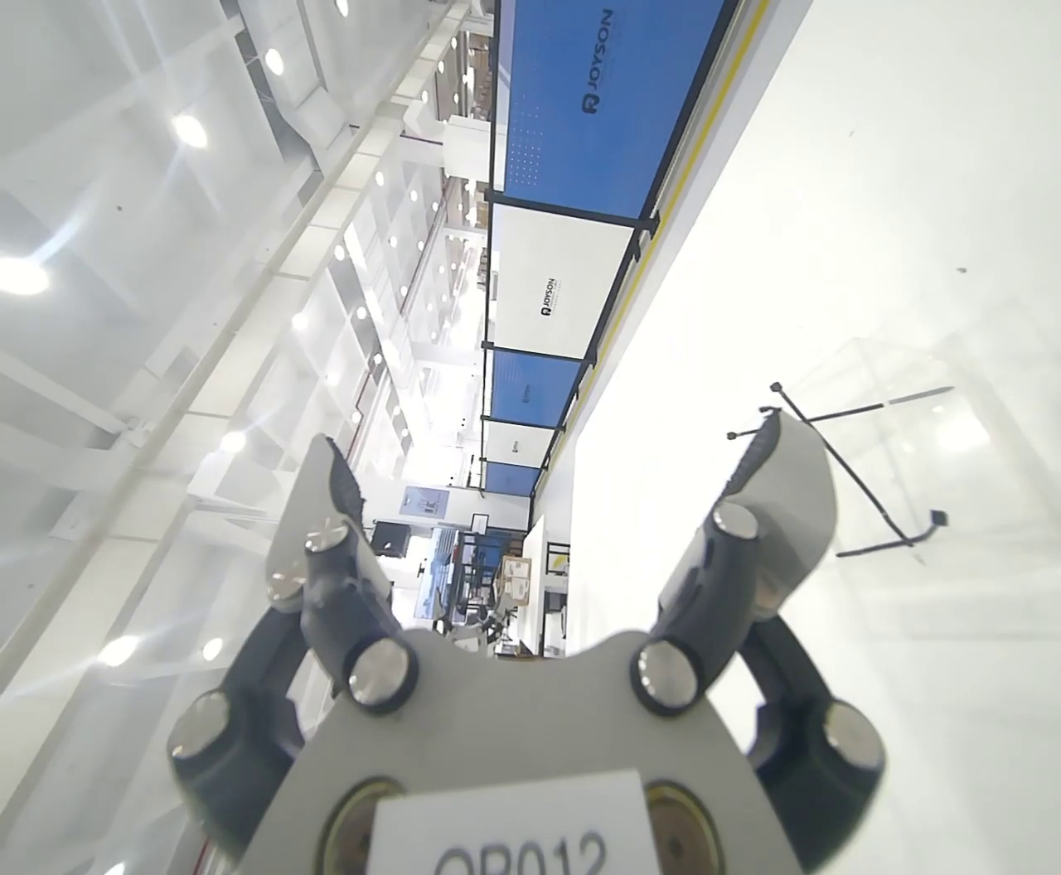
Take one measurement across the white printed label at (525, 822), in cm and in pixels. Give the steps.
Real size ≈ 3.2 cm
Opposite edges: (375, 822), (648, 822)
Size in the image = 648 - 375 = 273 px
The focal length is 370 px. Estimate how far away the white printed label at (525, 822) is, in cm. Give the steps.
Depth = focal length · real size / size in the image = 370 · 3.2 / 273 = 4.3 cm
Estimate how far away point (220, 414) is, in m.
2.688
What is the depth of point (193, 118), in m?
2.531
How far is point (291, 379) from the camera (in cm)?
351.0
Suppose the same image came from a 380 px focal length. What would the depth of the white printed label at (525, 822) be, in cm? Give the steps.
Depth = focal length · real size / size in the image = 380 · 3.2 / 273 = 4.5 cm
